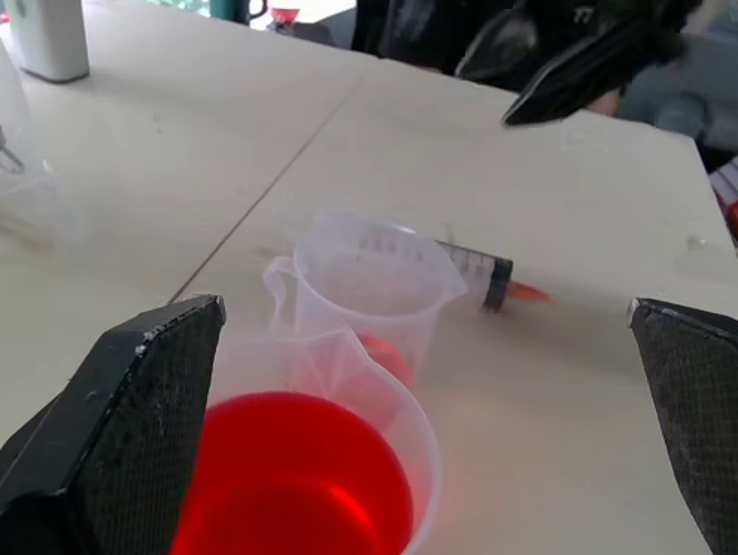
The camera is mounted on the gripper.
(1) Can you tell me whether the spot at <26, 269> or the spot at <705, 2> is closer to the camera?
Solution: spot at <705, 2>
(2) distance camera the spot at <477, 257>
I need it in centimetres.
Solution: 36.4
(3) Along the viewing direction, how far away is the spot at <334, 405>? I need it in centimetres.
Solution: 21.1
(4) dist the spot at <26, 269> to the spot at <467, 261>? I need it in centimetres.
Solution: 26.3
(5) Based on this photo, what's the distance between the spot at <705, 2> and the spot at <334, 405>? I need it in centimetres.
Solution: 23.6
